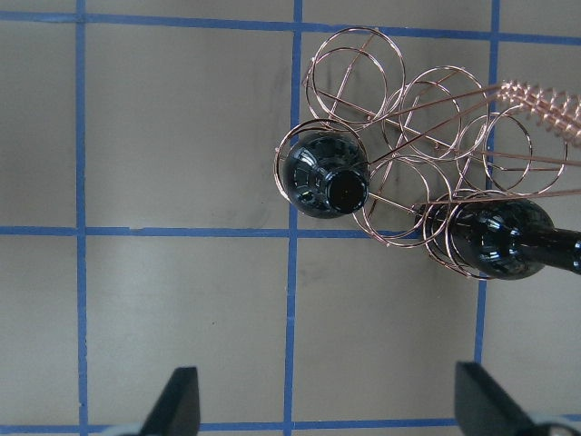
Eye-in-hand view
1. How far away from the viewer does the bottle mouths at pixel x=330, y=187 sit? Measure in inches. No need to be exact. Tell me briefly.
The camera sees the bottle mouths at pixel x=330, y=187 at a depth of 10 in.
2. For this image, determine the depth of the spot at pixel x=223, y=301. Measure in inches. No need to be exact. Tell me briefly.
Along the camera's viewing axis, the spot at pixel x=223, y=301 is 20 in out.
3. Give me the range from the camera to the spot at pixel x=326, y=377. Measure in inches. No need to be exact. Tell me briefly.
The camera sees the spot at pixel x=326, y=377 at a depth of 20 in.
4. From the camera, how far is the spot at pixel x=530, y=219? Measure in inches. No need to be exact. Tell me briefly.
From the viewpoint of this photo, the spot at pixel x=530, y=219 is 13 in away.
